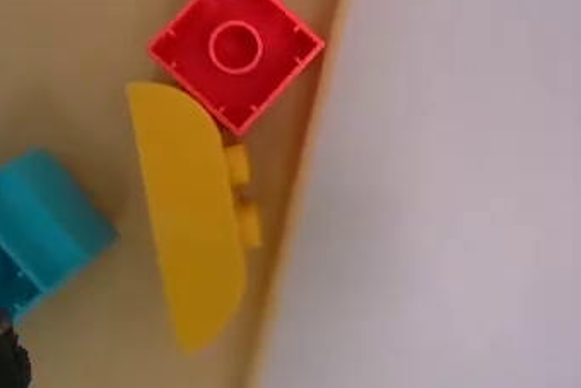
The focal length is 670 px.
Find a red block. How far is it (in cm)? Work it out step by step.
Pixel: (233, 47)
Endpoints: (190, 4), (281, 90)
Apparent size = √((281 − 190)² + (90 − 4)²) = 125 px
True size ≈ 3.2 cm
Distance = focal length × true size ÷ apparent size = 670 × 3.2 ÷ 125 = 17.2 cm
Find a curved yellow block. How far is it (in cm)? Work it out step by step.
Pixel: (202, 229)
Endpoints: (181, 91), (224, 325)
Apparent size = √((224 − 181)² + (325 − 91)²) = 238 px
True size ≈ 5.6 cm
Distance = focal length × true size ÷ apparent size = 670 × 5.6 ÷ 238 = 15.8 cm
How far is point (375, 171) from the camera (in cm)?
19.5
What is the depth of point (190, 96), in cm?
16.9
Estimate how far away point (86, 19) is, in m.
0.185
